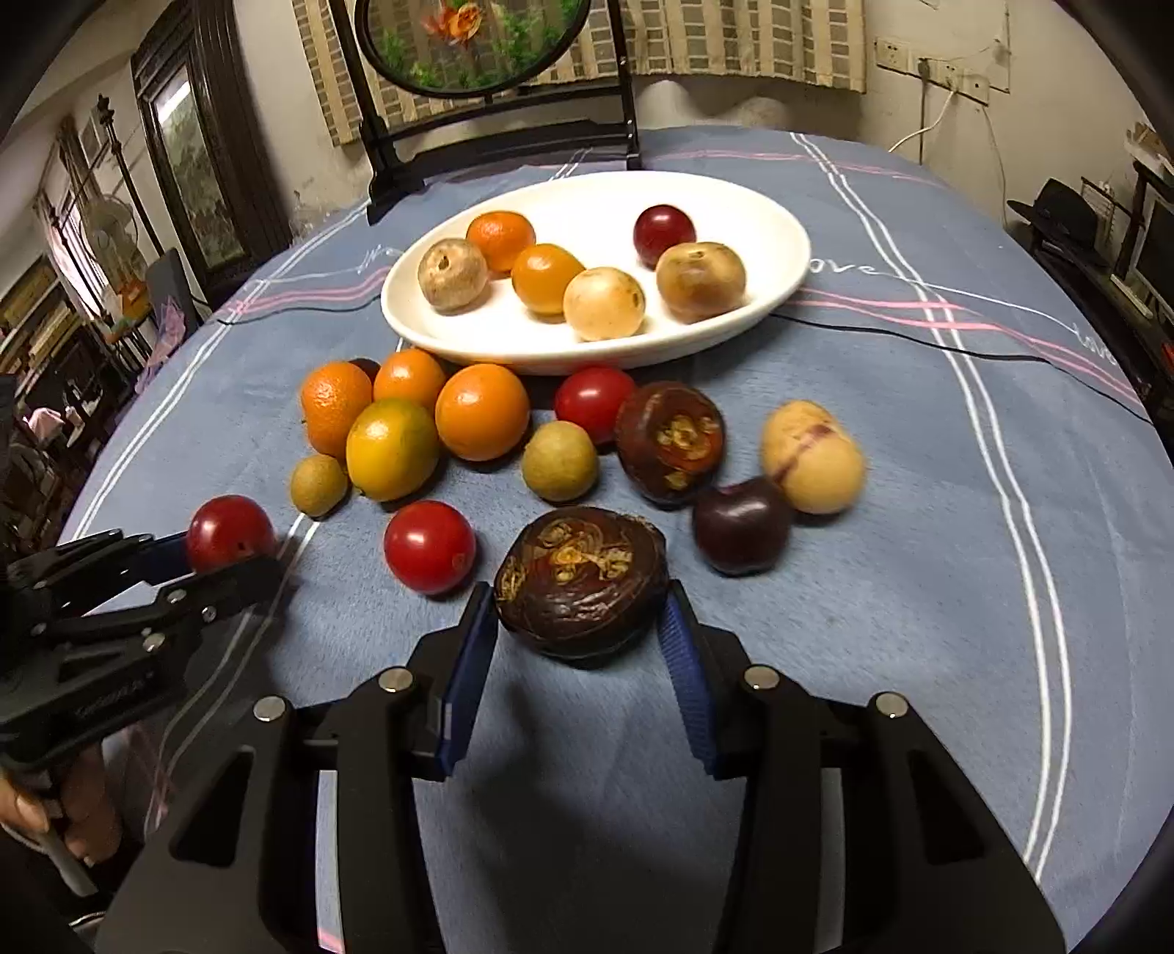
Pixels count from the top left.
Hey, how wide's the dark brown wrinkled fruit @ (580, 581), in mm? Format: JSON
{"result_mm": 42}
distance from camera to the pale yellow fruit @ (813, 461), in mm? Format: JSON
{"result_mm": 123}
